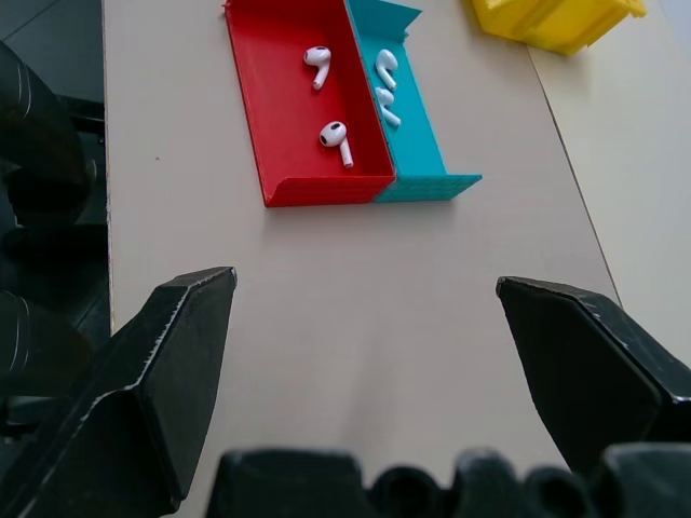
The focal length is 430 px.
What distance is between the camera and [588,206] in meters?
0.405

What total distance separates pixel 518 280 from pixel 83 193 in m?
0.698

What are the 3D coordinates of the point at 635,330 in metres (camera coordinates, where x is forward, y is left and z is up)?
(0.067, -0.047, -0.012)

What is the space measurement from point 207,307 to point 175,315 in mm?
14

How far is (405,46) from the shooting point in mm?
348

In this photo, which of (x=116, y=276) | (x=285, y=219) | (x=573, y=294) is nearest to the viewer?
(x=573, y=294)

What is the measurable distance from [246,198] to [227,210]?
0.047ft

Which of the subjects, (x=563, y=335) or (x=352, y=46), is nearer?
(x=563, y=335)

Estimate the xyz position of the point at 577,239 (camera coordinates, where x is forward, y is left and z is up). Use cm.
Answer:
(37.6, -21.1, 1.6)

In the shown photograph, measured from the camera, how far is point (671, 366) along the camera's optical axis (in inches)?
2.41

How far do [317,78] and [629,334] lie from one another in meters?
0.262

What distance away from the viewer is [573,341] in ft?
0.242

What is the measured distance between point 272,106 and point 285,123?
1.4cm

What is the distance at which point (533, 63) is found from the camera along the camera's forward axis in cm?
43.4

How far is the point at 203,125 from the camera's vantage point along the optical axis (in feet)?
0.808

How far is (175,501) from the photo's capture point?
6.7 cm

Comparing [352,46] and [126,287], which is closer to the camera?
[126,287]

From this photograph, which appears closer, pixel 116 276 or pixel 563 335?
pixel 563 335

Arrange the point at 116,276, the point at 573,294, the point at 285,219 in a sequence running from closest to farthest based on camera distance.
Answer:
the point at 573,294 < the point at 116,276 < the point at 285,219

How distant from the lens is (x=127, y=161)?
0.217 metres

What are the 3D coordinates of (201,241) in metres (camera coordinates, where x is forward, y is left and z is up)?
(0.221, 0.071, 0.008)

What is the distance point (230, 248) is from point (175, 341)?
165mm

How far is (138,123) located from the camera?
22.7 centimetres
